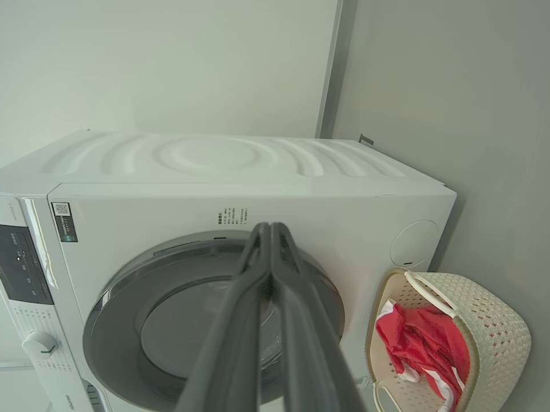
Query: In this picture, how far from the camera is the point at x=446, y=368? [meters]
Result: about 0.456 meters
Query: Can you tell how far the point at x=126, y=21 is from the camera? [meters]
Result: about 0.828 meters
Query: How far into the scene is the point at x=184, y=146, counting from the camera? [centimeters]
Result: about 67.6 centimeters
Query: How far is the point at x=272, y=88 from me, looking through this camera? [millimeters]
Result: about 971 millimeters
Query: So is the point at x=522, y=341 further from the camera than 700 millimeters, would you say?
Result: no
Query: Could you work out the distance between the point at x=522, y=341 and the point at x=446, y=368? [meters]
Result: about 0.122 meters
